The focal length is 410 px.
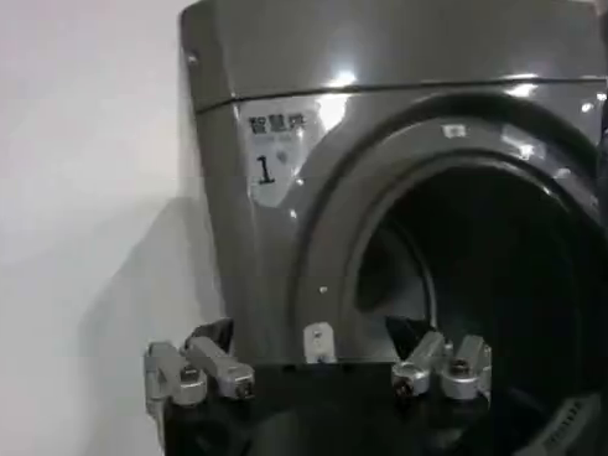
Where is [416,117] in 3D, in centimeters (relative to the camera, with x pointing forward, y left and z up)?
(54.0, -14.7, 14.5)

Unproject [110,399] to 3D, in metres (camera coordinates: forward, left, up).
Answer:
(1.006, 0.486, -0.431)

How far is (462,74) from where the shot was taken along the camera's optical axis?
56.9cm

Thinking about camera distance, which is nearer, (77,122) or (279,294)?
(279,294)

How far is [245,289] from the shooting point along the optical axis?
0.46 metres

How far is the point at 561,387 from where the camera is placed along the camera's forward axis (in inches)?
25.72

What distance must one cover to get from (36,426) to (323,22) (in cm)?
113.0

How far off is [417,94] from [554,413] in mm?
526

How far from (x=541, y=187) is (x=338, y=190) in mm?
334

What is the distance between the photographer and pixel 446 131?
55.7 centimetres

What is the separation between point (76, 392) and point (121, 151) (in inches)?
24.27

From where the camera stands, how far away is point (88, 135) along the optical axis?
104.1 centimetres

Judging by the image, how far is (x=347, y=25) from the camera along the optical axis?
534 millimetres

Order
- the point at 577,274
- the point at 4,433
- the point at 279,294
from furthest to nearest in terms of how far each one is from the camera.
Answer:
the point at 4,433 > the point at 577,274 > the point at 279,294

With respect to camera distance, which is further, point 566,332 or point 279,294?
point 566,332

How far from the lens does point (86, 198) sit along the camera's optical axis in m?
1.04

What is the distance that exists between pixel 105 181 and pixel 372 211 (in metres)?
0.81

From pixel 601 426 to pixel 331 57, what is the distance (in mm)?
641

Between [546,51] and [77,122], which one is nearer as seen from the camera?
[546,51]

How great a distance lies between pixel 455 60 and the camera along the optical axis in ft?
1.87

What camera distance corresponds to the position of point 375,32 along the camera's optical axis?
1.781ft

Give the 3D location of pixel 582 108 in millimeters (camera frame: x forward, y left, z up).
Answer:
(626, -422, 181)

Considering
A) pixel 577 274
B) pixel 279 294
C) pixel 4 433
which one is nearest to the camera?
pixel 279 294
